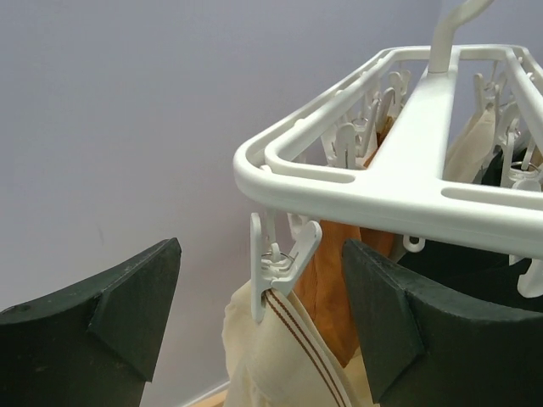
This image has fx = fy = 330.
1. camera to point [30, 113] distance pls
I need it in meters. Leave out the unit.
0.293
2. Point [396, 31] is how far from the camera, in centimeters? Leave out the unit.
45.3
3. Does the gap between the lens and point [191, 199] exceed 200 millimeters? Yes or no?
Yes
